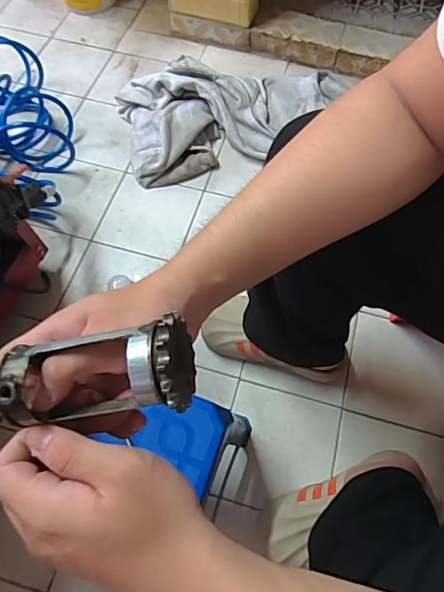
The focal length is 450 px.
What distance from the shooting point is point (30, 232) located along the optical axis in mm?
886

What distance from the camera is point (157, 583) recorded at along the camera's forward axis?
26.1 cm

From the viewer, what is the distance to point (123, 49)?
127.4 cm

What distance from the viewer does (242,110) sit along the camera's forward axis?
43.09 inches

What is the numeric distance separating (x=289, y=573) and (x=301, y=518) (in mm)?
501

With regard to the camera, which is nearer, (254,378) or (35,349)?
(35,349)

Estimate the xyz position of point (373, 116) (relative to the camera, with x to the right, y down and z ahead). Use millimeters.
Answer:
(114, -137, 321)

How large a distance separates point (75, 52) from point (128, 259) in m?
0.726

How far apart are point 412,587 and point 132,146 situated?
101.0 centimetres

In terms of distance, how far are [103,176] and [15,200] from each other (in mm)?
426

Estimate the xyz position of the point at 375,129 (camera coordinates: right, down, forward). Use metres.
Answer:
(0.115, -0.126, 0.319)

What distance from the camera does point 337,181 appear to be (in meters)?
0.326

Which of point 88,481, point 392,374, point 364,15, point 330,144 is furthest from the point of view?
point 364,15

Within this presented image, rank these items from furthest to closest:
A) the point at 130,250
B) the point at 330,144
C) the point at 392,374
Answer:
the point at 130,250 → the point at 392,374 → the point at 330,144

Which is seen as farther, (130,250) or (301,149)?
(130,250)

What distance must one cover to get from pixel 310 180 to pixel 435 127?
10.0 cm

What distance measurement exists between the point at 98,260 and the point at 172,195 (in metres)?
0.233

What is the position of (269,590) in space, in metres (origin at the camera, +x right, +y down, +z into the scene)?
(0.026, 0.153, 0.260)

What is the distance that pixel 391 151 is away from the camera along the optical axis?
0.324m

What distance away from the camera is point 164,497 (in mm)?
272

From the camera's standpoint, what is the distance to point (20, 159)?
1082 mm

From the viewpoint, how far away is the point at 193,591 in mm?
259

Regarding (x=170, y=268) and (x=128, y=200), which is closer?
(x=170, y=268)
